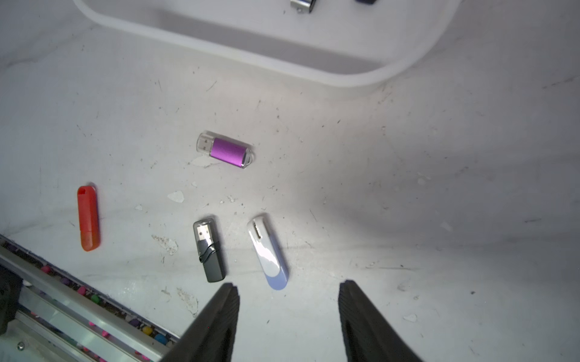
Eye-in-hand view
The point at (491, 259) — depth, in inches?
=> Roughly 5.9 inches
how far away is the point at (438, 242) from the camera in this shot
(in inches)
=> Roughly 6.2 inches
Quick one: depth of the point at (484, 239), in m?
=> Roughly 0.151 meters
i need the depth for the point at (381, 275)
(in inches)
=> Roughly 6.5 inches
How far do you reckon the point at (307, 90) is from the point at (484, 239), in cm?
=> Roughly 17.2 centimeters
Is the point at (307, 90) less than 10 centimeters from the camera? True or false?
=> False
